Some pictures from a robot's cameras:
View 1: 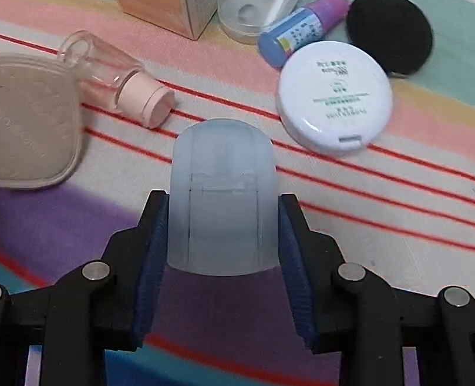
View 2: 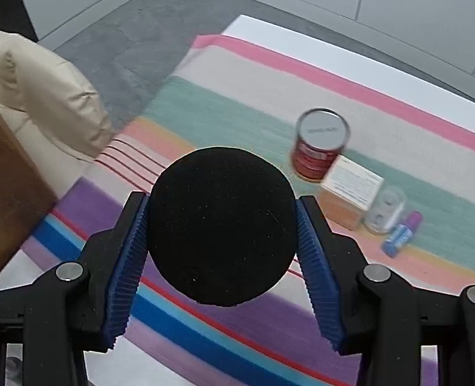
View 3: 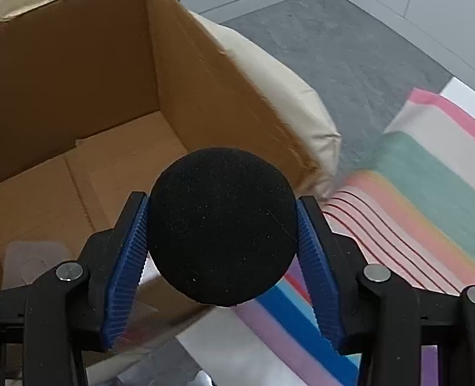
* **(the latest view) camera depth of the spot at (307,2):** 53.4 inches
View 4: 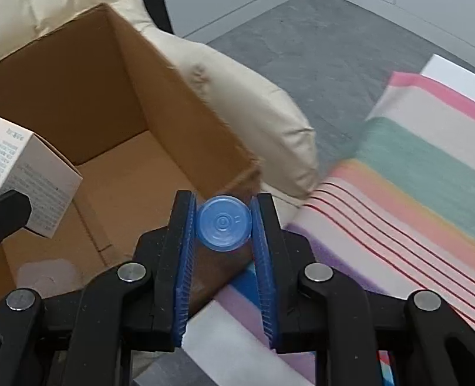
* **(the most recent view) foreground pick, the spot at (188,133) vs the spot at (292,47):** the spot at (188,133)
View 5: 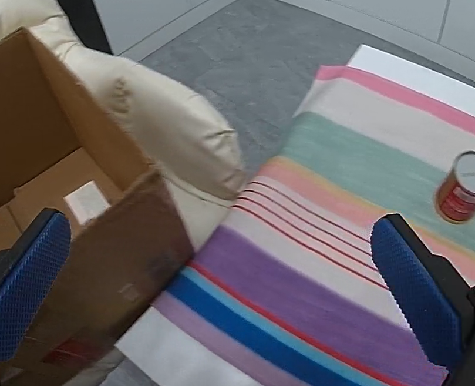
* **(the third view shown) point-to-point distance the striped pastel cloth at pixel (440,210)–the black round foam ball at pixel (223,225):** 14.2 inches
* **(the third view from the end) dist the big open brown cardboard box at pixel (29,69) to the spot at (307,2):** 52.9 inches
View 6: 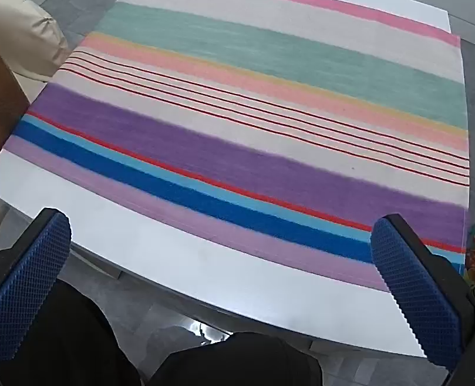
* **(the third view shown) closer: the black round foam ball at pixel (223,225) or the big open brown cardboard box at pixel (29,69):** the black round foam ball
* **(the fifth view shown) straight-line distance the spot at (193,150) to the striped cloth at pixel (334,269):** 8.1 inches
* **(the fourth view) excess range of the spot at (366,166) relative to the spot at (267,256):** 12.3 inches
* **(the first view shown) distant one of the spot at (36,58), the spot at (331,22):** the spot at (331,22)
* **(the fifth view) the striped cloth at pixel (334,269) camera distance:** 13.8 inches
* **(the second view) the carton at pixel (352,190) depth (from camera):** 13.2 inches
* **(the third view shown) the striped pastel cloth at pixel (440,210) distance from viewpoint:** 15.0 inches
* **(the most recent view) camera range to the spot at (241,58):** 17.7 inches
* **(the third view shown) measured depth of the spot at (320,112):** 14.7 inches
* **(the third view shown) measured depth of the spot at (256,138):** 10.8 inches
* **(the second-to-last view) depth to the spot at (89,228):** 8.2 inches
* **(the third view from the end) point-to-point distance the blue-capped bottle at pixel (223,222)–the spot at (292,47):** 49.5 inches
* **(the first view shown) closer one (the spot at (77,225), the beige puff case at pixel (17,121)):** the beige puff case at pixel (17,121)
